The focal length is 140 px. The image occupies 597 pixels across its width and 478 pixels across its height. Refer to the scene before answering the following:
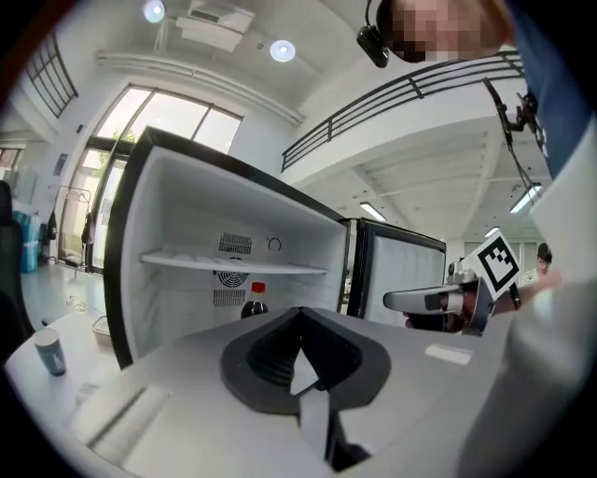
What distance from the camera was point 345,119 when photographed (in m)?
2.002

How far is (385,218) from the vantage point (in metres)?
3.452

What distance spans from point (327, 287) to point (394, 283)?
0.588ft

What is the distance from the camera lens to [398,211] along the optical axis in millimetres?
3298

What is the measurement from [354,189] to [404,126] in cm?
171.3

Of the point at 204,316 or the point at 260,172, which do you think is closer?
the point at 260,172

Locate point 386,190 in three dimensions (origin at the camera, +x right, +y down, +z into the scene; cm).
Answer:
(180.5, -98.2, 256.5)

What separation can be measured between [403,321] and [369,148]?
5.660ft

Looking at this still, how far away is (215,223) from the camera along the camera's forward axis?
12.61 inches

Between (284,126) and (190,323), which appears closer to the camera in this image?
(190,323)

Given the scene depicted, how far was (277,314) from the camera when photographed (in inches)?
3.61

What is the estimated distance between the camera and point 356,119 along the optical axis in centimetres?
172.6

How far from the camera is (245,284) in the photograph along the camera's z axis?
1.223 ft

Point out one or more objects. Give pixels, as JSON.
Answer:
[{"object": "black gallery railing", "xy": [410, 93]}]

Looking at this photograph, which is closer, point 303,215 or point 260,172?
point 260,172

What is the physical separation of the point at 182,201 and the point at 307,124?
3951 millimetres

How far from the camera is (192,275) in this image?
11.14 inches

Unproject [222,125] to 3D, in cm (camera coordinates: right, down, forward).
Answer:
(-195.2, -287.3, 275.4)
